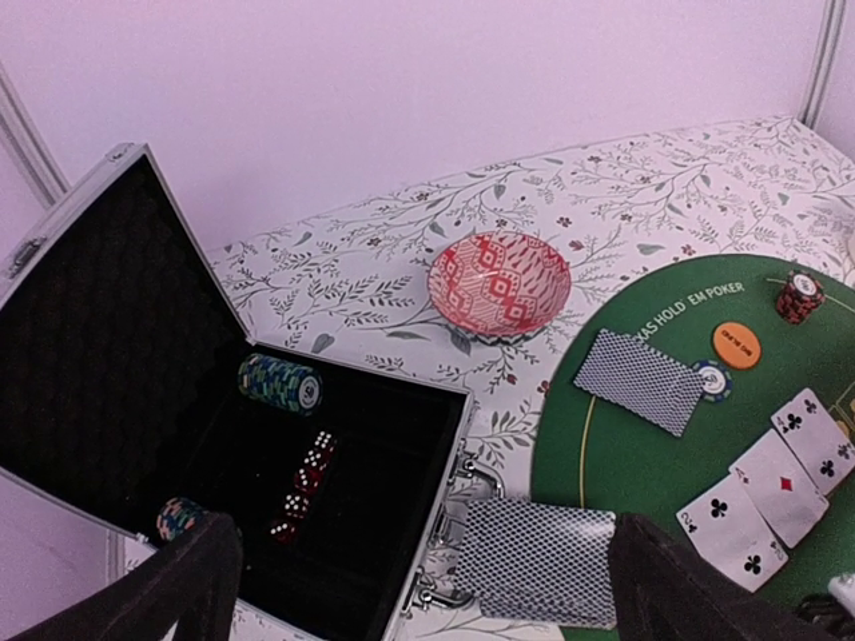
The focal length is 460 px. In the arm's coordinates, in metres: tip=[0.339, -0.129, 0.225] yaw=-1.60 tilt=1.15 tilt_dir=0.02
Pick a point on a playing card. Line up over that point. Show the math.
Playing card: at (784, 494)
Going straight down, the gripper lands at: (464, 604)
Gap right in the image: about 0.251 m
Gap up in the image: about 0.037 m
Image right, in the arm's axes = (cos(yaw), sin(yaw)) = (cos(-1.60), sin(-1.60)) = (-0.029, -1.000)
Image up, in the arm's axes = (-sin(yaw), cos(yaw)) = (1.000, -0.029)
Move = gap right * image right + gap up * image up = 0.251 * (-0.029, -1.000) + 0.037 * (1.000, -0.029) = (0.030, -0.252) m
New position = tip + move = (0.339, -0.129) + (0.030, -0.252) = (0.369, -0.381) m
Length of the move = sqrt(0.030^2 + (-0.252)^2) = 0.254 m
Lined up before moving (within 0.02 m)? 0.254 >= 0.02, so no
